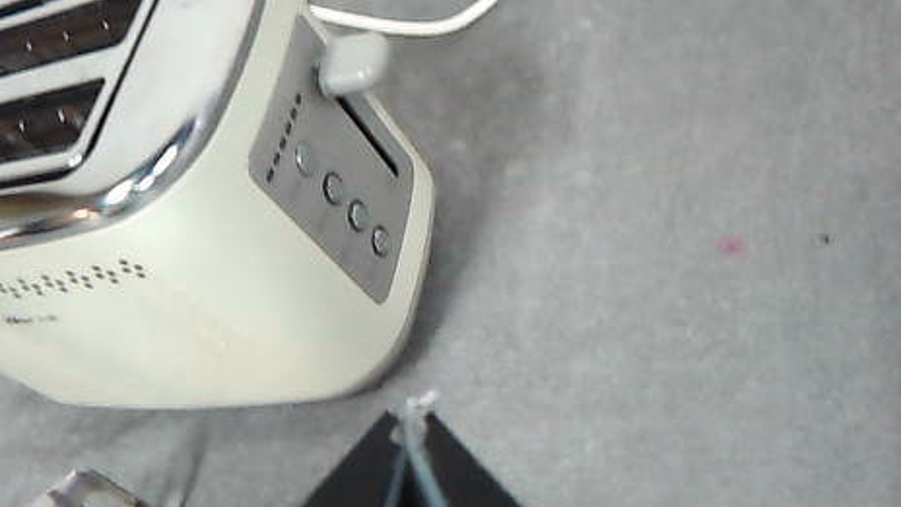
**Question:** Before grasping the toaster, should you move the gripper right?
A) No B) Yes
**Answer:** A) No

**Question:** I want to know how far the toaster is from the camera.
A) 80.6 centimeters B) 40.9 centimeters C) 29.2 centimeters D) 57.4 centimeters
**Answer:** C) 29.2 centimeters

